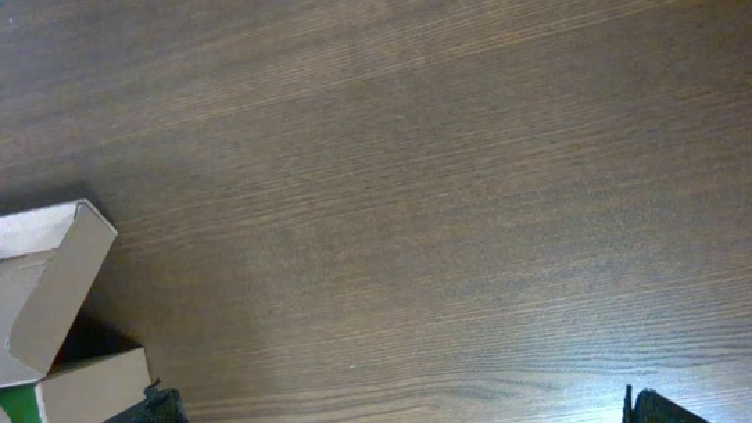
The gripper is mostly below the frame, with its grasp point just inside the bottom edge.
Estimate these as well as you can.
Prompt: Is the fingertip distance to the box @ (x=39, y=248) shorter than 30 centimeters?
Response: no

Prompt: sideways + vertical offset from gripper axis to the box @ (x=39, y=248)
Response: 32.0 centimeters to the left, then 8.8 centimeters down

